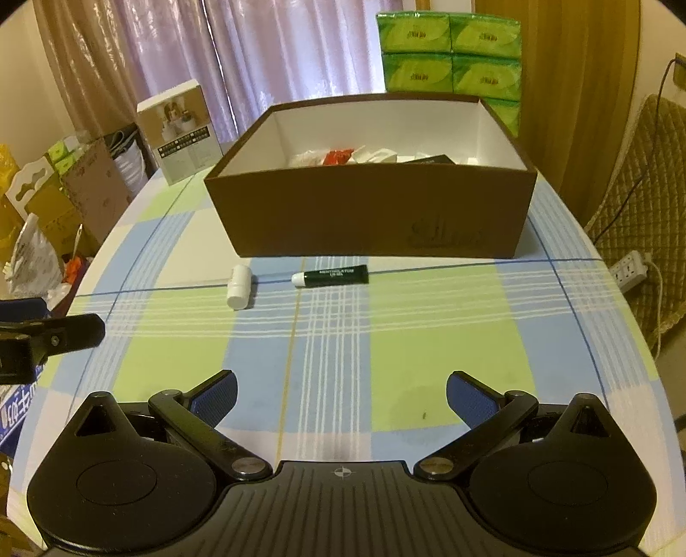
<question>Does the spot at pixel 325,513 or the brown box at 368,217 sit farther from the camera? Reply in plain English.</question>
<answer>The brown box at 368,217, by depth.</answer>
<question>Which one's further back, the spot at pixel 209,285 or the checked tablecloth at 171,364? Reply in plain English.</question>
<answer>The spot at pixel 209,285 is the more distant one.</answer>
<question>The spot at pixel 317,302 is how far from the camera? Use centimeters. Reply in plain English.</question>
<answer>33.8 centimeters, roughly.</answer>
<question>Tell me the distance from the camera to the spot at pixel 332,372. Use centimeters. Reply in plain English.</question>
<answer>28.5 centimeters, roughly.</answer>
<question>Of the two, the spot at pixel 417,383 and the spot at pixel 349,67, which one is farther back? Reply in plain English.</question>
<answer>The spot at pixel 349,67 sits farther back.</answer>
